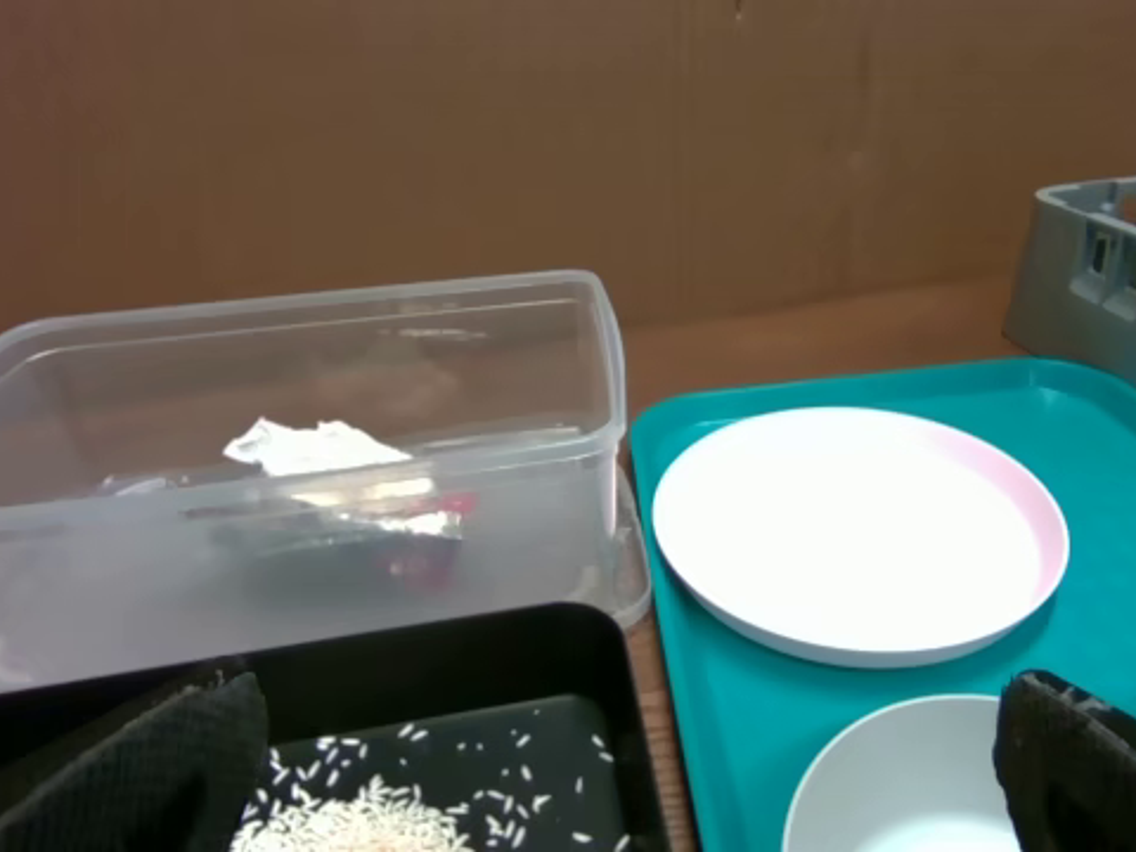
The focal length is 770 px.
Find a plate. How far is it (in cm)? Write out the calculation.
Position in the image: (860, 533)
Edge pixels: (656, 537), (1066, 537)
Size in the image = 1066 - 656 = 410 px
True size ≈ 18.2 cm
Distance = focal length * true size / size in the image = 770 * 18.2 / 410 = 34.2 cm
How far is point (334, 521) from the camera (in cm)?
28.0
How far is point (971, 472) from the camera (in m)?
0.395
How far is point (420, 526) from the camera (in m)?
0.286
